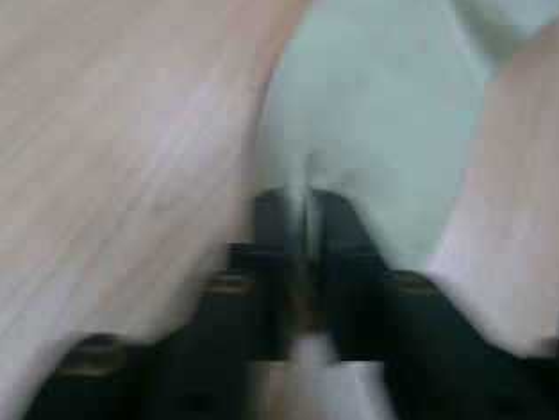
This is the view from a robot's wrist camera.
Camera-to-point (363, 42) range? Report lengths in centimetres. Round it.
15 centimetres
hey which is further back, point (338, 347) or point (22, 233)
point (22, 233)
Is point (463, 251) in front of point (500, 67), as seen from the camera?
yes
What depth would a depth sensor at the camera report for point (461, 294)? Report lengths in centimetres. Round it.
12 centimetres
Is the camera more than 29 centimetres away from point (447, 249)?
no
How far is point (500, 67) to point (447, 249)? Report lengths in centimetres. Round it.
9 centimetres
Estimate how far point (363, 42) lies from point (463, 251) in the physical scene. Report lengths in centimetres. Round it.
8 centimetres
